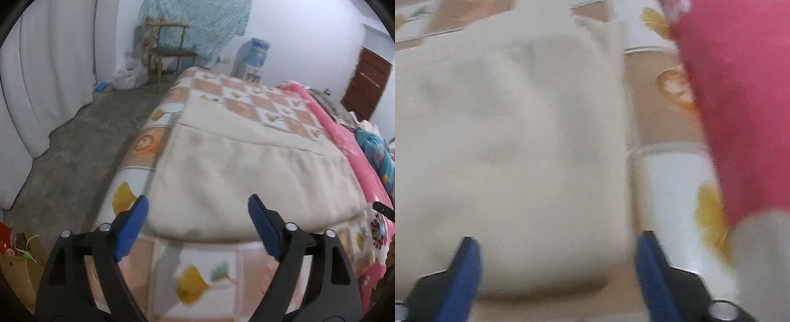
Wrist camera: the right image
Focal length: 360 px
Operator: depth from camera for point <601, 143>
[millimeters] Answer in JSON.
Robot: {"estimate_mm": 187}
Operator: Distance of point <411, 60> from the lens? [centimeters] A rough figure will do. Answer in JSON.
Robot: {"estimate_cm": 24}
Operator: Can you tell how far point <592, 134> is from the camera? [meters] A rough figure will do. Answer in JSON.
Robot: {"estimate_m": 0.19}
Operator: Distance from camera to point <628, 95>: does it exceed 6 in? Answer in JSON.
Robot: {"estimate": true}
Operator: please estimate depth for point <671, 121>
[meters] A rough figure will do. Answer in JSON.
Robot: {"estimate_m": 0.22}
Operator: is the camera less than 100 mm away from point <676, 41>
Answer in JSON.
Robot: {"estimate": false}
